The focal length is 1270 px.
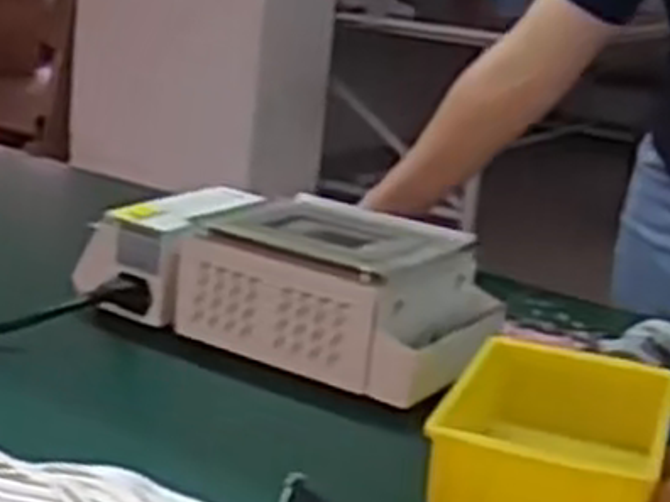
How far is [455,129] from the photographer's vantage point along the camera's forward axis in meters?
1.216

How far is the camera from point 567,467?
75.1cm

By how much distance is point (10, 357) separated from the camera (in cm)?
102.4

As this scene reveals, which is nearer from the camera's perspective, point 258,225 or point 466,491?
point 466,491

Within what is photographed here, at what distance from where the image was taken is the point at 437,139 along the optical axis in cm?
122.4

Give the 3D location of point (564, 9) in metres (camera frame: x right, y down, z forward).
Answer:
(0.202, -0.215, 1.143)

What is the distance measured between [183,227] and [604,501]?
1.356ft

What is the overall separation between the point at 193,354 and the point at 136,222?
11.8 cm

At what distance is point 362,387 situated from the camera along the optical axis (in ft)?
3.051

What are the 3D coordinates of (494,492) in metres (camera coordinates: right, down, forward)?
(0.094, 0.143, 0.756)

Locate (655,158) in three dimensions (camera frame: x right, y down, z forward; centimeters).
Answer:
(33.7, -9.8, 136.6)

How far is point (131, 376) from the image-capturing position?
3.370 ft

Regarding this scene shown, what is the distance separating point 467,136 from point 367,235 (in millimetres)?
247

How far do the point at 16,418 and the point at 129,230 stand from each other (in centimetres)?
17.8

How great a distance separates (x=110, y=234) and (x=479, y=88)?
1.248ft

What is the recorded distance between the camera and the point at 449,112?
1214mm

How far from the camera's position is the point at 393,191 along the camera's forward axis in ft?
4.122

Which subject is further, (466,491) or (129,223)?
(129,223)

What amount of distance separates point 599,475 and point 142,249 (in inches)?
17.24

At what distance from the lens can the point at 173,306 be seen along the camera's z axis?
102.3 cm
